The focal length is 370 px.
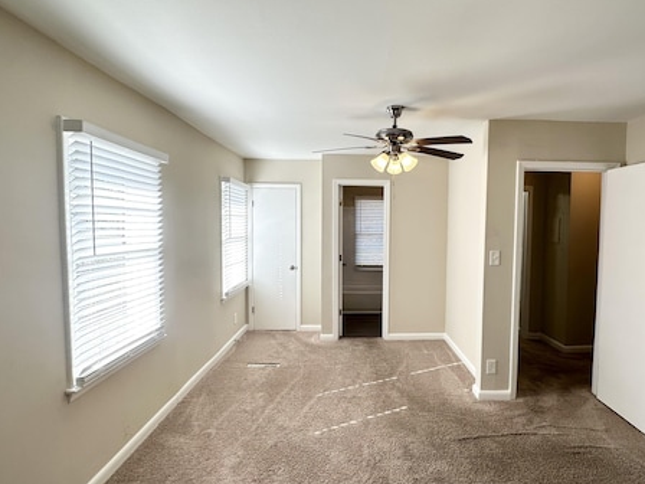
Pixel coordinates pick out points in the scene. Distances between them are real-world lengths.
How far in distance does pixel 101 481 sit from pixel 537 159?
3760mm

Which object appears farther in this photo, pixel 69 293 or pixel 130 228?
pixel 130 228

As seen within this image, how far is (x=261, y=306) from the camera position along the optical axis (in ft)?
17.6

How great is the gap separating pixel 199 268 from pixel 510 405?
3.05 meters

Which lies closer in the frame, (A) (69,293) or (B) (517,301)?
(A) (69,293)

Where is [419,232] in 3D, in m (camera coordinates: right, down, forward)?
(1.27, -0.12, 4.66)

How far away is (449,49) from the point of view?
179 centimetres

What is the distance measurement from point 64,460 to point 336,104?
262 cm

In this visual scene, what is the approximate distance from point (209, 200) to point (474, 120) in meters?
2.66

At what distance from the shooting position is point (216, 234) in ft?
13.7

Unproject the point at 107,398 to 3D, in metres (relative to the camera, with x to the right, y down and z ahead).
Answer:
(-1.24, 0.92, 2.35)

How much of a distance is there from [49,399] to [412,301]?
3.74 metres

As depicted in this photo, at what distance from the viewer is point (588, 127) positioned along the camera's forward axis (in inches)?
114

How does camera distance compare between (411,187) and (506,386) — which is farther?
(411,187)

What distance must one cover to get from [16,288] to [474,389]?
325cm

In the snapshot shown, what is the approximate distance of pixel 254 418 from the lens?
9.74 feet

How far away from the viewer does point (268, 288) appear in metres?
5.35

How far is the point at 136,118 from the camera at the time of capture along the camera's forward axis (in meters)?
2.65

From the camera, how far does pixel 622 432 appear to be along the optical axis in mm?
2500

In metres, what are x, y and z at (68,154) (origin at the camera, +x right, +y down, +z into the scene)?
(-1.25, -0.43, 2.02)

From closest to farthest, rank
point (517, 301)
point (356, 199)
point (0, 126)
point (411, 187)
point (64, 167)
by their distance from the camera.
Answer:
point (0, 126)
point (64, 167)
point (517, 301)
point (411, 187)
point (356, 199)

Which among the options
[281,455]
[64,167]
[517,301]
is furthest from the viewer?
[517,301]

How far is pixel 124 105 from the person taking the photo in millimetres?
2521
